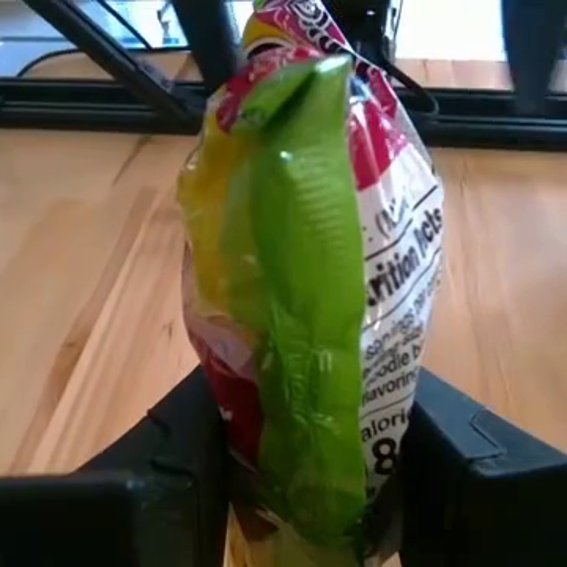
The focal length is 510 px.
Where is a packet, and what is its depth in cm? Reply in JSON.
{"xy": [311, 191], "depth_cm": 6.1}
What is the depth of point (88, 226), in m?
0.409
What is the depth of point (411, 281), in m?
0.068
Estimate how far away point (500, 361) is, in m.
0.303
